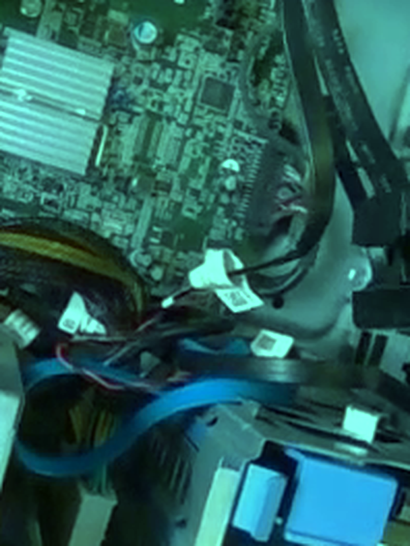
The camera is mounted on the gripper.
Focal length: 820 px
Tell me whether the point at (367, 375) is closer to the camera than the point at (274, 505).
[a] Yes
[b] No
[b]
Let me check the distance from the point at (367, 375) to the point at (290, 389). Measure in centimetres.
2.3cm
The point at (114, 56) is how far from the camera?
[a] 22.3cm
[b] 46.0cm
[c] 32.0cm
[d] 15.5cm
[c]
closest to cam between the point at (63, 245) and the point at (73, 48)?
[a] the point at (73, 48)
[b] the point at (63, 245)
[b]
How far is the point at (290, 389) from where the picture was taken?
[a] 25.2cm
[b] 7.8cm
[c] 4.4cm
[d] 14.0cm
[a]
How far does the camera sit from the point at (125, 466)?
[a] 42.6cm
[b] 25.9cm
[b]
